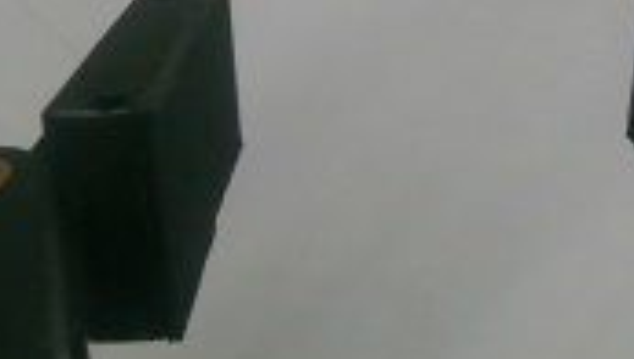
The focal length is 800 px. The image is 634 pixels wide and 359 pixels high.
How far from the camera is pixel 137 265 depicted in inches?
3.35

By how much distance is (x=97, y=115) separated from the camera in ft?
0.259

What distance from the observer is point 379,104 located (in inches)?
9.73

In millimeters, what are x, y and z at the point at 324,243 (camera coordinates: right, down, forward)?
(3, 17, 229)

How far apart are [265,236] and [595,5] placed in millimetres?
138

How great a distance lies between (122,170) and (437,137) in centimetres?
17.2

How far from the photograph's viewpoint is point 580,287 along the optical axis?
224mm

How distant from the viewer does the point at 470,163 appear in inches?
9.43

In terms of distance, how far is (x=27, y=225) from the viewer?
0.072 meters

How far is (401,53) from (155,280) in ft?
0.597

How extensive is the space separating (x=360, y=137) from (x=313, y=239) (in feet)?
0.116

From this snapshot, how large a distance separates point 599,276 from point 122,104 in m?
0.179

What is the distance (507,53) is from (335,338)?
10.8 cm

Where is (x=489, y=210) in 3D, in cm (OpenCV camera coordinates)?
(5.1, 0.9, 23.3)

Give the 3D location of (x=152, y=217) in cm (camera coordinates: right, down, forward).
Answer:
(-1.6, 0.4, 8.3)

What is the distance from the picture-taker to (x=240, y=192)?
235 millimetres

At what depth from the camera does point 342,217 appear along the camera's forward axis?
23.2cm

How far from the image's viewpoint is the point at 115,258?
0.279ft
